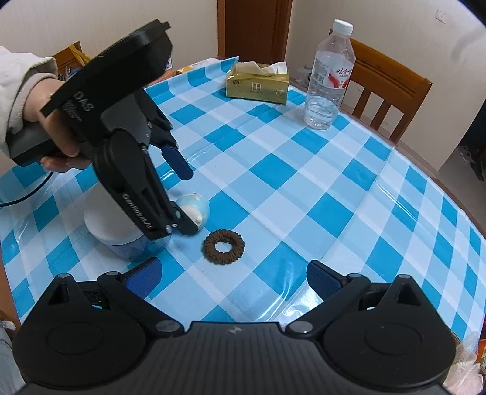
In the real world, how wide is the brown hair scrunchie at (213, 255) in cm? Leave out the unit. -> 4.9
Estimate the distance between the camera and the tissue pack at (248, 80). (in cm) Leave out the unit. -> 41.2
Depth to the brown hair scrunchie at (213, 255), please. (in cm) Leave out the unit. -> 25.7
